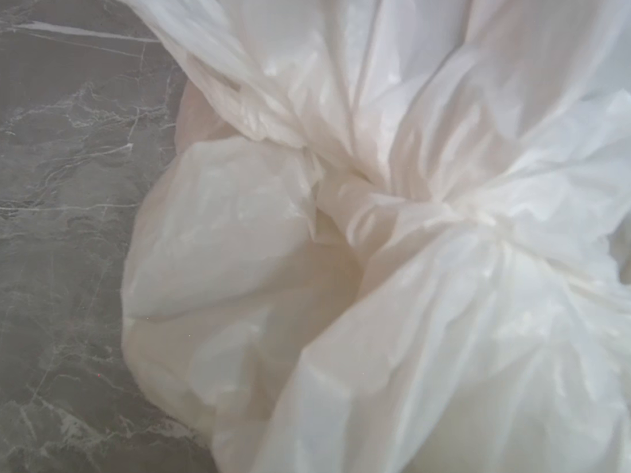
- depth at the surface at <36, 203> (inches): 9.8
- est. distance the surface at <19, 176> to the surface at <15, 214> (inches): 0.9
- depth at the surface at <140, 403> (inches): 8.3
